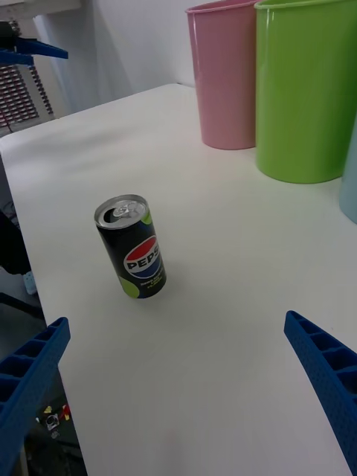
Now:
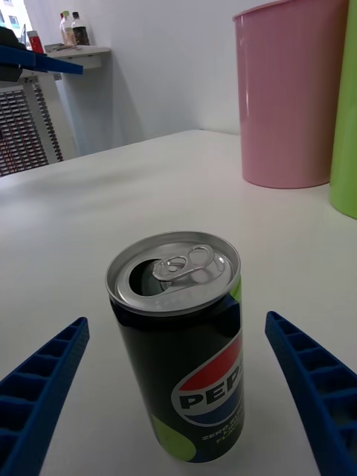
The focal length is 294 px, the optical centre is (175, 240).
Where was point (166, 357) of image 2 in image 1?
[119, 245]
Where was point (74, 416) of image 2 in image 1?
[85, 286]
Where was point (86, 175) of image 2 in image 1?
[77, 136]
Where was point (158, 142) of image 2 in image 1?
[139, 99]
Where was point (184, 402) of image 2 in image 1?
[129, 266]
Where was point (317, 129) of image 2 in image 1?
[249, 105]
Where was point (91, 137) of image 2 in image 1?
[78, 82]
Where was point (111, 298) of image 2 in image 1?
[96, 224]
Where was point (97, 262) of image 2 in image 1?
[91, 209]
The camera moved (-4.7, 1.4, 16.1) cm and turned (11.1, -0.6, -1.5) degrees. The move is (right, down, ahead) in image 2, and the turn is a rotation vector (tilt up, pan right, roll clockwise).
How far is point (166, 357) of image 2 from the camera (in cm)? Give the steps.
Match in image 1: (119, 245)
Lens distortion: small
With the camera's turn undone = (119, 245) rotated by (-11.1, 0.6, 1.5) degrees = (120, 301)
Disparity in y = 301 - 357 = -56 px
Pixels from centre = 301 - 240 = 61 px
Depth = (focal length · move down - pixels from centre · move ahead) / disparity = (294 · 1.4 - 61 · 16.1) / (-56) = (411.6 - 982.1) / (-56) = -570.5 / (-56) = 10.2 cm
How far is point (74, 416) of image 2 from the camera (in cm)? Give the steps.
Match in image 1: (85, 286)
Lens distortion: too large to triangulate
Depth ≈ 17.0 cm
